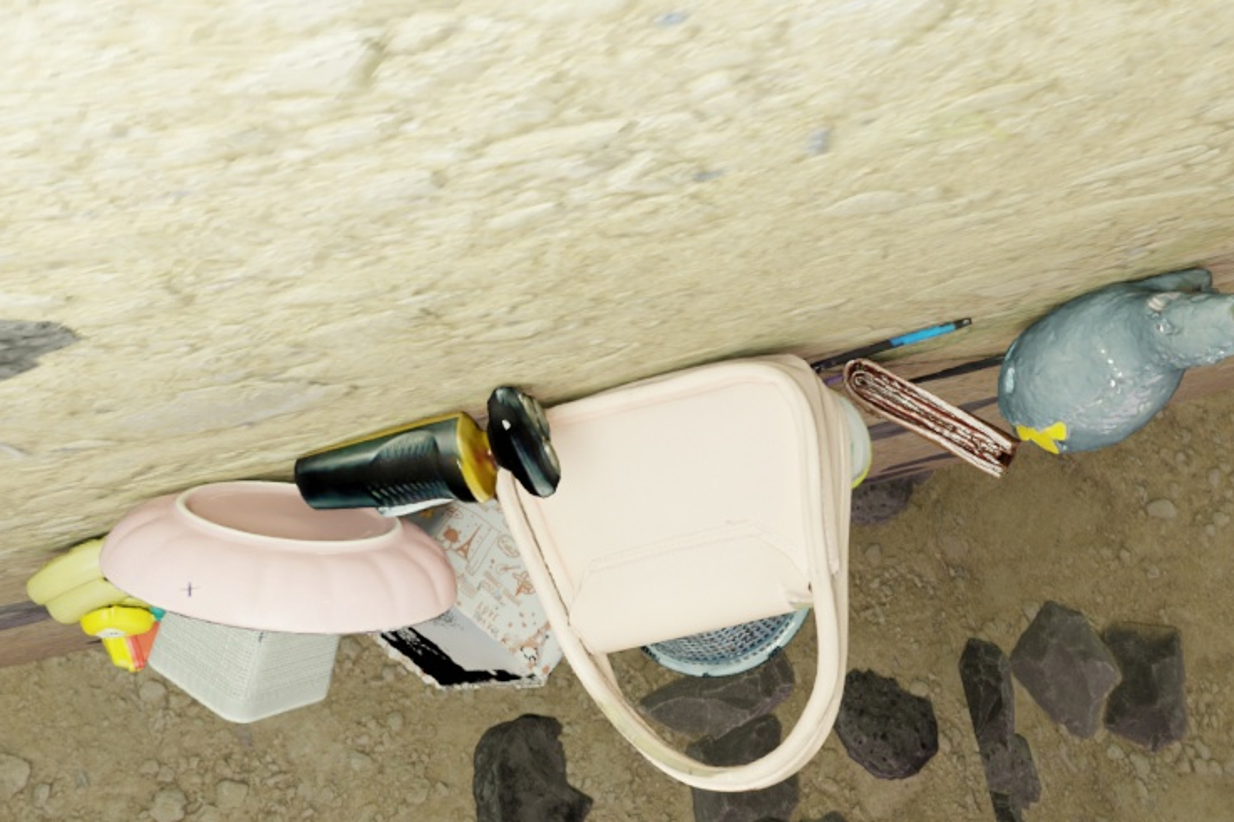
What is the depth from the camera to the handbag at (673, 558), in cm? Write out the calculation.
Edges: (709, 363), (709, 792)
Physical size across the line of sight ≈ 23.8 cm
Apparent size = 792 - 363 = 429 px
Focal length ≈ 1540 px
Distance = focal length · physical size / apparent size = 1540 · 23.8 / 429 = 85.4 cm
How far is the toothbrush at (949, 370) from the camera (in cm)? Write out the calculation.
Edges: (911, 381), (1002, 356)
Physical size across the line of sight ≈ 7.0 cm
Apparent size = √((1002 - 911)² + (381 - 356)²) = 94 px
Distance = focal length · physical size / apparent size = 1540 · 7.0 / 94 = 114.7 cm
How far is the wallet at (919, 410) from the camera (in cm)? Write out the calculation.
Edges: (842, 372), (1012, 461)
Physical size across the line of sight ≈ 12.6 cm
Apparent size = √((1012 - 842)² + (461 - 372)²) = 192 px
Distance = focal length · physical size / apparent size = 1540 · 12.6 / 192 = 101.1 cm
